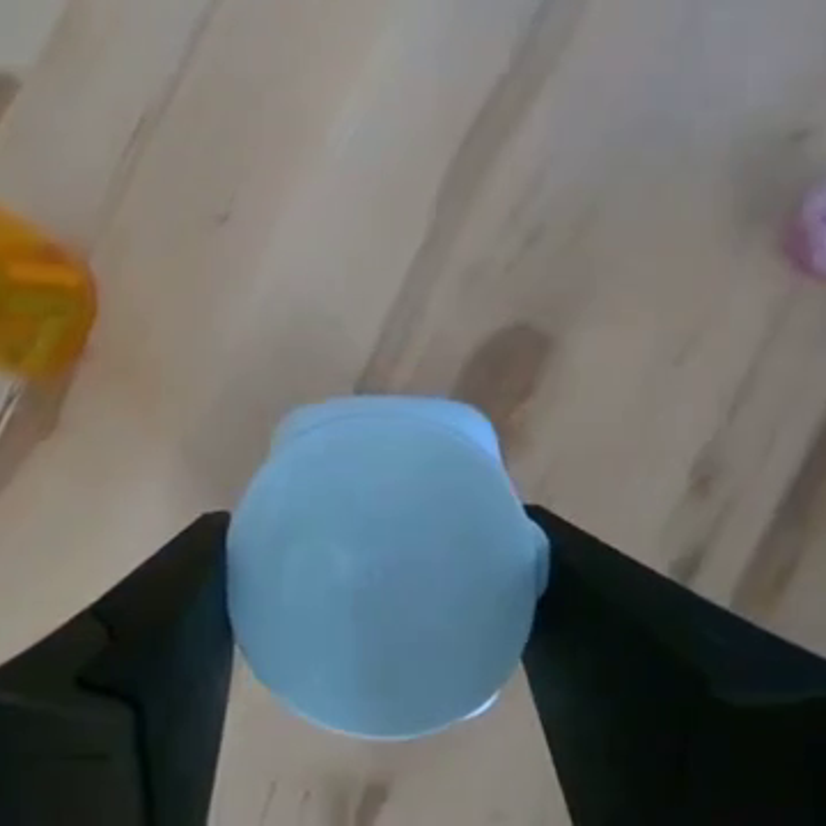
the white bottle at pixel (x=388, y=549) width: 1.5 in
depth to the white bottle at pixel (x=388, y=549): 3.4 in
